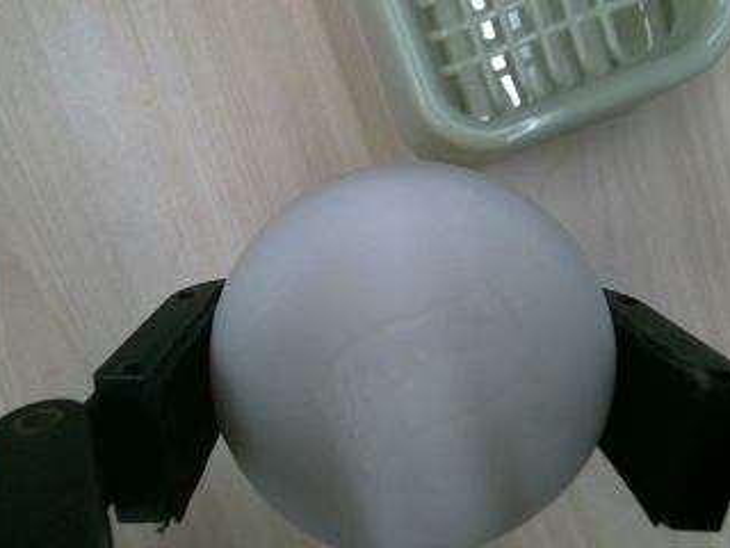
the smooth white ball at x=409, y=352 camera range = 0.069 m
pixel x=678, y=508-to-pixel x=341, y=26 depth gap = 0.083 m
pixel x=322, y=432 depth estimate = 0.071 m
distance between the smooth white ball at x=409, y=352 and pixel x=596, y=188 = 0.120 m
